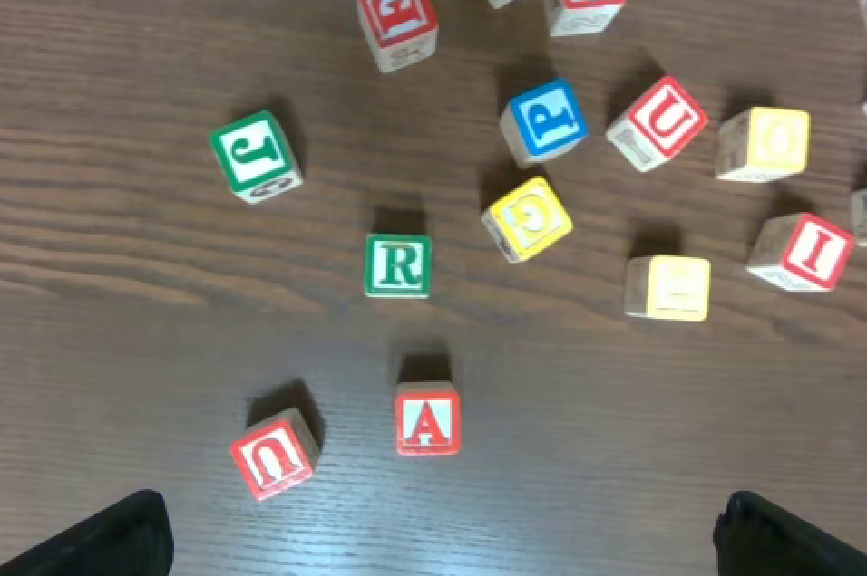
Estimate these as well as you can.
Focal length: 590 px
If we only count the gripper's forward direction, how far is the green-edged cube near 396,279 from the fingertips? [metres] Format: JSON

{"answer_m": 0.183}

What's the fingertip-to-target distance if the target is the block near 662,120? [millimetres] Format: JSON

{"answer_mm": 249}

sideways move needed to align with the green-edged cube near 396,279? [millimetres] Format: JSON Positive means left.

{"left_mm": 20}

